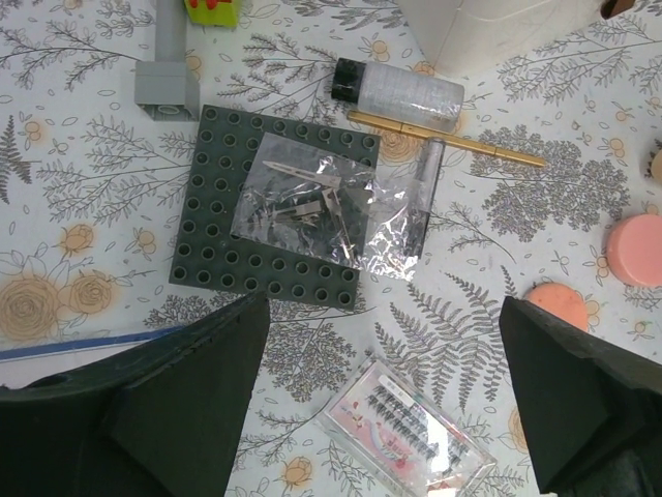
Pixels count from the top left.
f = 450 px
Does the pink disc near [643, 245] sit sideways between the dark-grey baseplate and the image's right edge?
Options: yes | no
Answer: yes
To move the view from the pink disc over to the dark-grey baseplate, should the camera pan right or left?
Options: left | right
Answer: left
